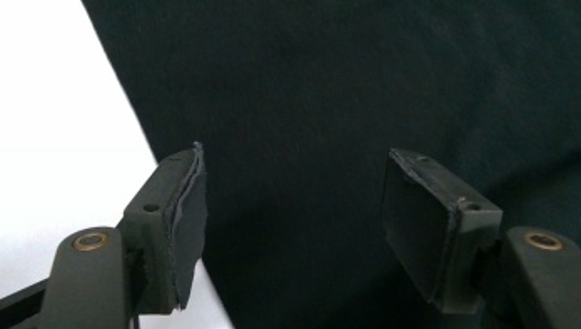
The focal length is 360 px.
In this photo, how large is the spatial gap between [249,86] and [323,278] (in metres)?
0.084

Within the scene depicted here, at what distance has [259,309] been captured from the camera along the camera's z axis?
0.133m

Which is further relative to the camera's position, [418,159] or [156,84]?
[156,84]

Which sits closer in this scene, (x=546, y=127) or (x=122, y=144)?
(x=122, y=144)

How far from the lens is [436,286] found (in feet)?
0.268

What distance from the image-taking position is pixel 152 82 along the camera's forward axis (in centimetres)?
14.1

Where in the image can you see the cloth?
(386, 77)

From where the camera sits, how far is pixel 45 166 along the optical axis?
12.3 centimetres

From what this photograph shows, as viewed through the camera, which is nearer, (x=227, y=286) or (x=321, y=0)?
(x=227, y=286)

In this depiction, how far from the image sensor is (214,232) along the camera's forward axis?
0.135 metres

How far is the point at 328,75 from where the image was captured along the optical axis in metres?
0.164

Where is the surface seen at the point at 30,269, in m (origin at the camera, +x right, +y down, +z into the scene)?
(-0.086, 0.035, 0.114)

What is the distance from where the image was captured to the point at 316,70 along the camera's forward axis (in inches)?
6.41

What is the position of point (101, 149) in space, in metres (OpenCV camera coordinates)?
(-0.070, -0.006, 0.130)

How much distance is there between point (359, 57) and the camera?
0.563ft

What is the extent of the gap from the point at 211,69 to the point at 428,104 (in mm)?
103

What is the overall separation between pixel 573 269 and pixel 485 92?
0.145m

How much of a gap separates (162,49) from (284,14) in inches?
2.23
